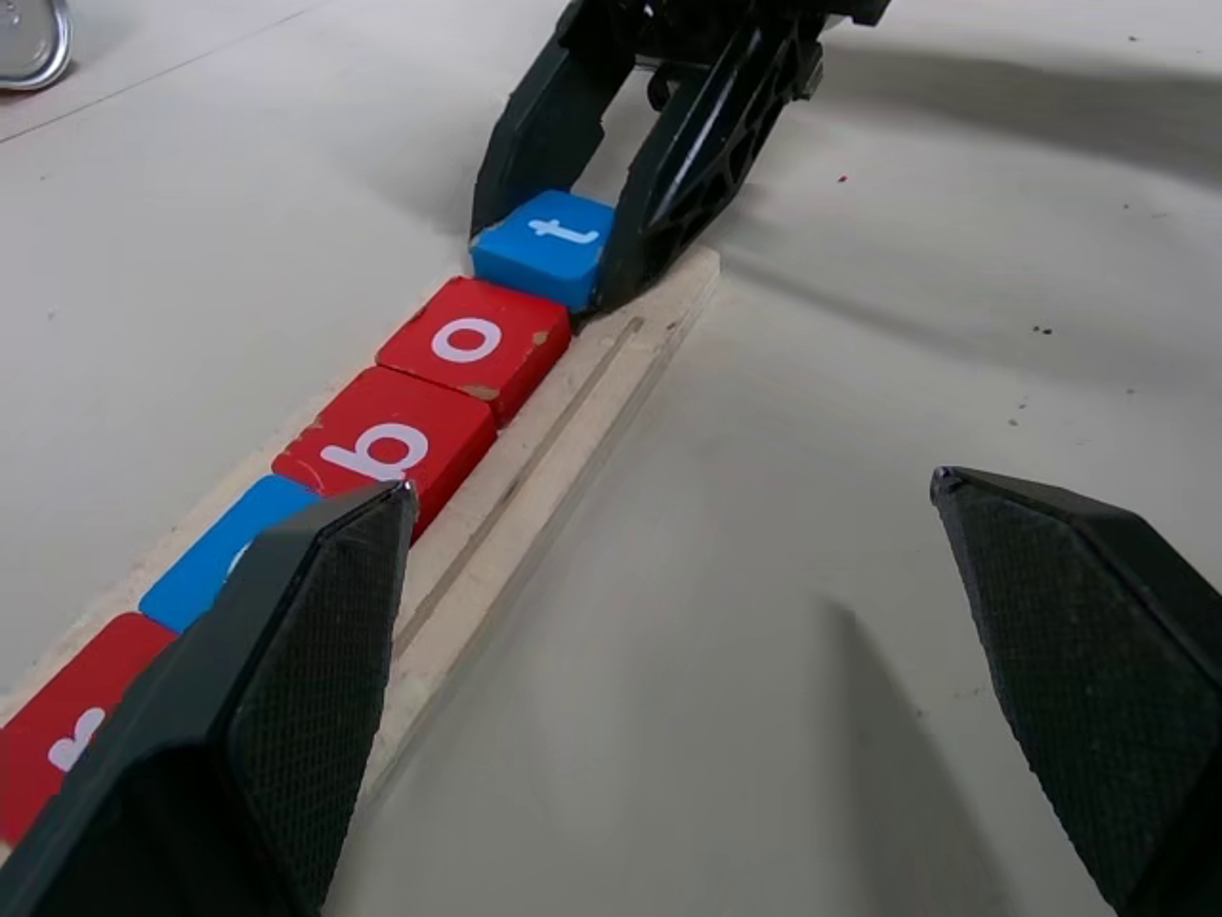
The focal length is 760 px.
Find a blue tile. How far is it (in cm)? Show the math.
Position in the image: (180, 597)
Endpoints: (156, 621), (295, 482)
Size in the image = √((295 - 156)² + (621 - 482)²) = 197 px
Real size ≈ 3.0 cm
Distance = focal length × real size / size in the image = 760 × 3.0 / 197 = 11.6 cm
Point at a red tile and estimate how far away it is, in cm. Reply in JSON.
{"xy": [485, 342], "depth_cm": 15.5}
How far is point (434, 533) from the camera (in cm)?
13.1
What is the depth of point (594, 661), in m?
0.119
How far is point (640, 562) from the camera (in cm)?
13.1
